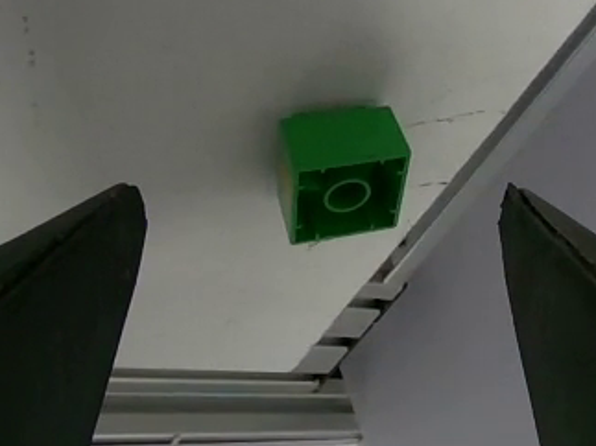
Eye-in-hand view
**Question:** Please estimate how far the bright green lego at (345,172) lies ahead of the gripper tips along its pointing axis. Answer in m. Tell me briefly.
**Answer:** About 0.028 m, forward only.

**Question:** For this frame, decide whether the end effector is aligned with the bright green lego at (345,172) to within 0.012 m.
**Answer:** no

